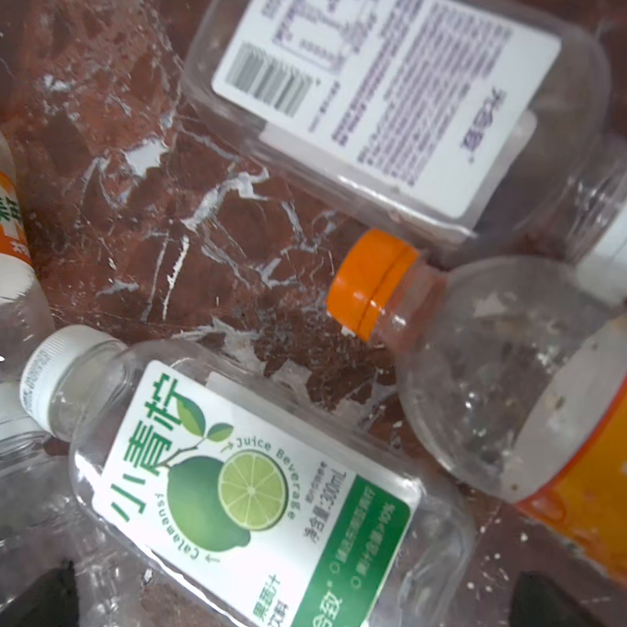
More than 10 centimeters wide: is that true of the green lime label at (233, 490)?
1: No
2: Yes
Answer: 1: No
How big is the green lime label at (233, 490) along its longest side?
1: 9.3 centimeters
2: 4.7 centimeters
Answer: 1: 9.3 centimeters
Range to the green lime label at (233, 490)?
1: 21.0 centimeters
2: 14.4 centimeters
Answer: 2: 14.4 centimeters
